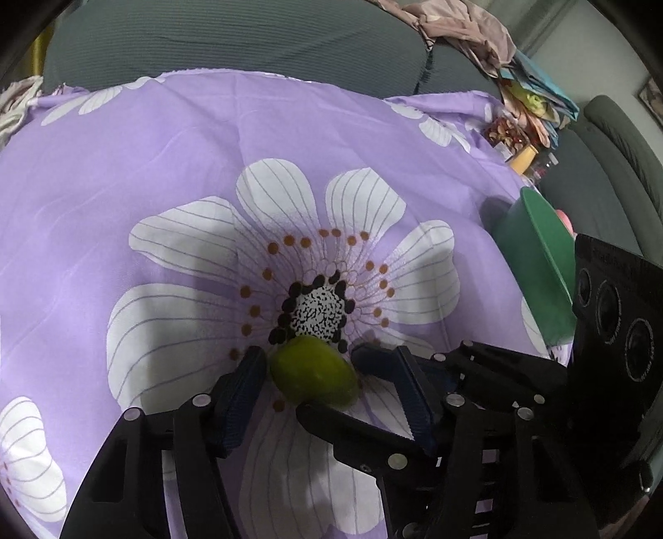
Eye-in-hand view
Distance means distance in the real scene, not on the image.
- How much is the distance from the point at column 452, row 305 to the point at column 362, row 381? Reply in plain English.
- Measured point to point, the point at column 452, row 305 and the point at column 362, row 381 are 9.3 cm apart.
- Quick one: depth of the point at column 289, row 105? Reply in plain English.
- The point at column 289, row 105 lies at roughly 24.0 cm from the camera.
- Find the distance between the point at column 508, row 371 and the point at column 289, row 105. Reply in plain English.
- The actual distance between the point at column 508, row 371 and the point at column 289, row 105 is close to 32.0 cm.
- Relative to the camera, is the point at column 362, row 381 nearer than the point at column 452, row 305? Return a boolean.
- True
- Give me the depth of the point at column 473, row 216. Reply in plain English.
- Looking through the camera, the point at column 473, row 216 is about 25.9 cm away.
